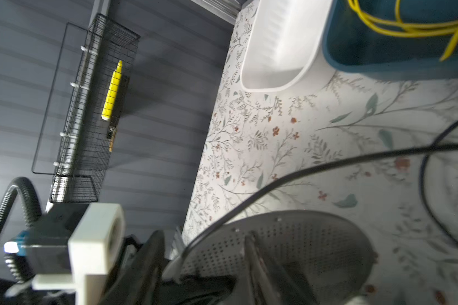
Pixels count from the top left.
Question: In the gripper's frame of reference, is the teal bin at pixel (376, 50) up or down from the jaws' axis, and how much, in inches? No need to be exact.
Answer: The up/down move of the end effector in its own frame that lines it up with the teal bin at pixel (376, 50) is 3 inches up.

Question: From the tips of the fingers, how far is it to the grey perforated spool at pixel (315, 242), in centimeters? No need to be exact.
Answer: 10 centimeters from the fingertips.

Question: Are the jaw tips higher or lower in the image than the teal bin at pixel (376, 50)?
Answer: In the image, the jaw tips appear lower than the teal bin at pixel (376, 50).

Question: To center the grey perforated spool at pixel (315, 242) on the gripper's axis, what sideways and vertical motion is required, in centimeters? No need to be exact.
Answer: To center the grey perforated spool at pixel (315, 242) on the tool axis, the gripper moves 8 centimeters right and 4 centimeters down.

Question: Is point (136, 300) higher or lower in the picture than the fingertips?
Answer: Point (136, 300) is lower in the picture.

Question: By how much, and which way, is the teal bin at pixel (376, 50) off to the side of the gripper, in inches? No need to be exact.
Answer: 8 inches right to line up with the teal bin at pixel (376, 50).

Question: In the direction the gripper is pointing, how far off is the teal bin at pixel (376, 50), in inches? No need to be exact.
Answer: Estimated 7 inches.

